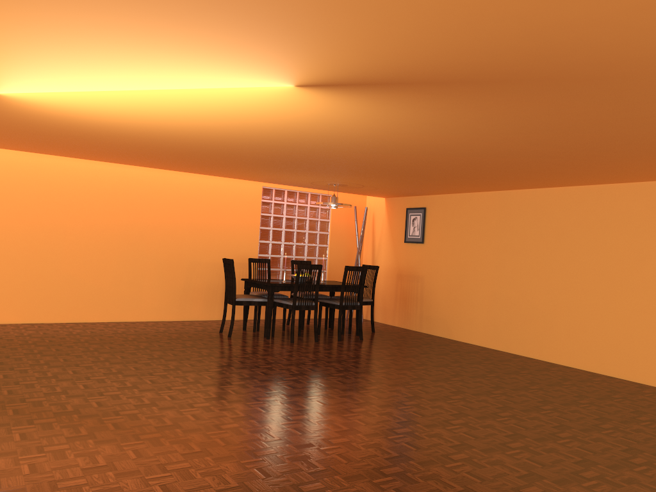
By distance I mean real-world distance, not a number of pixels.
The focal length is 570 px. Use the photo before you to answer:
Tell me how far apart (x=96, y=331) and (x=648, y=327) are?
508 centimetres

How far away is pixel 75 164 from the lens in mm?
6083

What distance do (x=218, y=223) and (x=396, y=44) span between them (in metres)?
5.22

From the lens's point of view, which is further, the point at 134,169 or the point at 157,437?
the point at 134,169

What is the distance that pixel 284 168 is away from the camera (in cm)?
549

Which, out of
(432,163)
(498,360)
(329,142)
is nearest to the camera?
(329,142)

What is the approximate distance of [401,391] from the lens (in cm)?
401

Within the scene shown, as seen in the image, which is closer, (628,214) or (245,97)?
(245,97)

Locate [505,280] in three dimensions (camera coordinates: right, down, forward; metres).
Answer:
(1.89, 0.36, 6.04)

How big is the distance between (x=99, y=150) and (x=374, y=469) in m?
3.87

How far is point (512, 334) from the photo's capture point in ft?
19.5

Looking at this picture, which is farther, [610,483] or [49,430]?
[49,430]

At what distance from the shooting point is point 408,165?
4.80 meters

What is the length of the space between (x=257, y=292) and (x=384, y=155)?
277 centimetres

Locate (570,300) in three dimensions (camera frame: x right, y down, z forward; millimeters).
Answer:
(2303, 520, 5397)

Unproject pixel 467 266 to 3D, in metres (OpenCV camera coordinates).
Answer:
(1.60, 0.23, 6.50)

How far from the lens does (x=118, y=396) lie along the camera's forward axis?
3440 millimetres

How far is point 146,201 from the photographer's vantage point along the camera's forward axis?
6501 mm

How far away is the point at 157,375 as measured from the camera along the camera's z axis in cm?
403

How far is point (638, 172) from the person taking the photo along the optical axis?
4421mm

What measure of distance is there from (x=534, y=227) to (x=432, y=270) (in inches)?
60.3

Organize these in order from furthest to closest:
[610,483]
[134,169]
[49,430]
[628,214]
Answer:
[134,169] > [628,214] > [49,430] > [610,483]

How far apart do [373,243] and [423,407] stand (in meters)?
4.53
